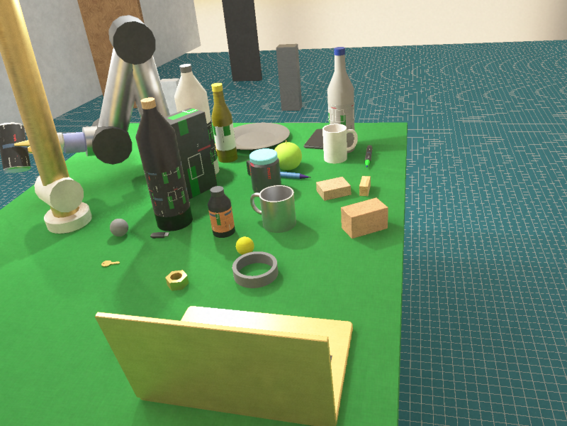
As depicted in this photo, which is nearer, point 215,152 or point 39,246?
point 39,246

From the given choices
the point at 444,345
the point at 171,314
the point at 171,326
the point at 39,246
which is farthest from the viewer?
the point at 444,345

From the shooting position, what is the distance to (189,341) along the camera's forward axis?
2.169 ft

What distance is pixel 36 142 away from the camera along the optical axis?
1.160m

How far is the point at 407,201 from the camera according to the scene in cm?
257.2

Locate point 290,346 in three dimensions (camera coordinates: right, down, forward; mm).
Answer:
(8, 162, 620)

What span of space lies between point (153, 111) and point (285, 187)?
1.117 ft

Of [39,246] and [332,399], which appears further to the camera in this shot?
[39,246]

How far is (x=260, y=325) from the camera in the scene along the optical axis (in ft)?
2.956

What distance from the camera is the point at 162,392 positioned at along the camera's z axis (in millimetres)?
764

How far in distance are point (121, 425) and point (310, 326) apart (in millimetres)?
337

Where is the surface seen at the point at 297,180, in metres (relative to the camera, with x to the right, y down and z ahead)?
(0.038, -0.089, 1.400)

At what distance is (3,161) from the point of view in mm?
1324

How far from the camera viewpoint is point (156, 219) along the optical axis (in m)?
1.235

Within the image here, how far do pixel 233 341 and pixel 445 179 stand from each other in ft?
7.619

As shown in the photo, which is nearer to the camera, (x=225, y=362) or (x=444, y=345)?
(x=225, y=362)

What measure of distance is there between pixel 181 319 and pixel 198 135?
0.551 meters

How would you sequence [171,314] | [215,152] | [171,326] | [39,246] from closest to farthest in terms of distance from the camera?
[171,326] → [171,314] → [39,246] → [215,152]

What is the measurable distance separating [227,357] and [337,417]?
0.645ft

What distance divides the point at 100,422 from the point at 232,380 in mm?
233

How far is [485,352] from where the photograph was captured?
1.687m

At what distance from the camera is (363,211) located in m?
1.122

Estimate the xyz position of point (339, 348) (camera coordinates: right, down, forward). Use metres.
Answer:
(0.092, 0.222, 0.839)
